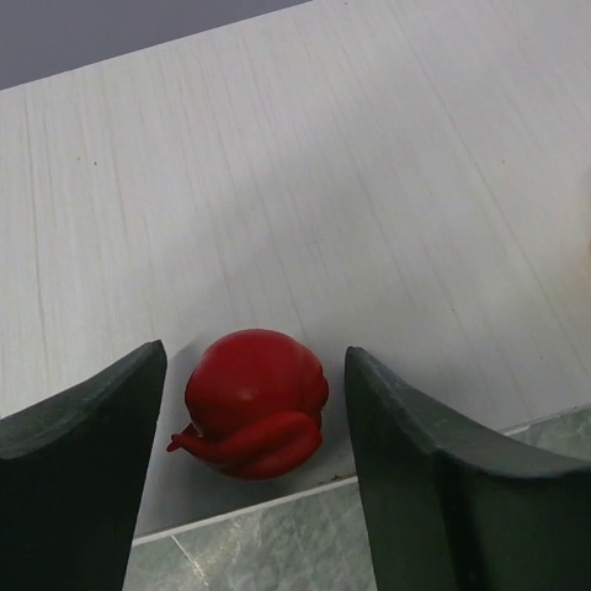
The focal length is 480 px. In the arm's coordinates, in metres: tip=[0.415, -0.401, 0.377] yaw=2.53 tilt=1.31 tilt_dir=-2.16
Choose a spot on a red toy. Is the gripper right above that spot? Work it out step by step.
Red toy: at (255, 400)
Spot straight below the gripper: (253, 355)
Error right in the picture ~ 0.005 m
Error up in the picture ~ -0.023 m
Picture right, in the arm's axes = (cos(yaw), sin(yaw)) = (cos(2.53), sin(2.53)) = (-0.819, 0.574)
Picture up, in the arm's axes = (-sin(yaw), cos(yaw)) = (-0.574, -0.819)
Move = error right * picture right + error up * picture up = 0.005 * (-0.819, 0.574) + (-0.023) * (-0.574, -0.819) = (0.009, 0.022) m
New position = tip + move = (0.415, -0.401) + (0.009, 0.022) = (0.424, -0.379) m
Length of the move = sqrt(0.009**2 + 0.022**2) = 0.024 m
Lined up (within 0.02 m)? 0.024 >= 0.02, so no
